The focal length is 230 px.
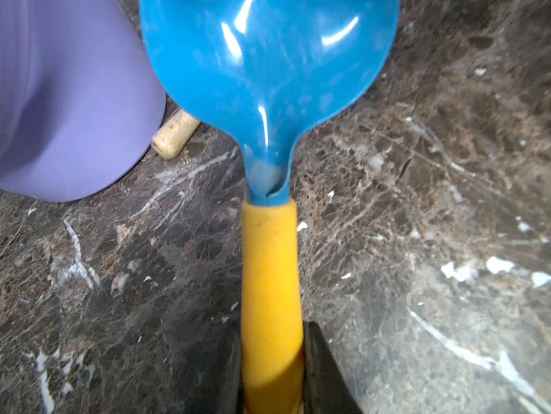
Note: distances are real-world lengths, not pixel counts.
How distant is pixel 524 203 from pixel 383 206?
3.18 inches

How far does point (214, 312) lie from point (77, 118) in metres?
0.142

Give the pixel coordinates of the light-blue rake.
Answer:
[270, 71]

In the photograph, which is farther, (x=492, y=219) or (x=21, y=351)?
(x=21, y=351)

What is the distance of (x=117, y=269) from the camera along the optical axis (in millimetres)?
172

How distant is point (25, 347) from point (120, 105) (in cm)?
17.4

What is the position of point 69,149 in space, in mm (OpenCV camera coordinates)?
(-135, -35, 149)

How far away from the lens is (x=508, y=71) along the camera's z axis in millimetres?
174

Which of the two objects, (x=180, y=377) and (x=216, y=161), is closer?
(x=180, y=377)

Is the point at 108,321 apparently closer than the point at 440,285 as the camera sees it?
No

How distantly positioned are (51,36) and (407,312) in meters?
0.233

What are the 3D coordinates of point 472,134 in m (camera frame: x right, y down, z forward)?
(0.138, -0.048, 0.163)

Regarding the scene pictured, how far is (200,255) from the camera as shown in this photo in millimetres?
166

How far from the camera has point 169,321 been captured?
0.504ft

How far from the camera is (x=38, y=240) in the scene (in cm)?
19.3

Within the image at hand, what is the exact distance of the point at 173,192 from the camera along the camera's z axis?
0.187m

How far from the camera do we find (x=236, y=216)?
17.1cm

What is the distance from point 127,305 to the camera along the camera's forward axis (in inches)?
6.38
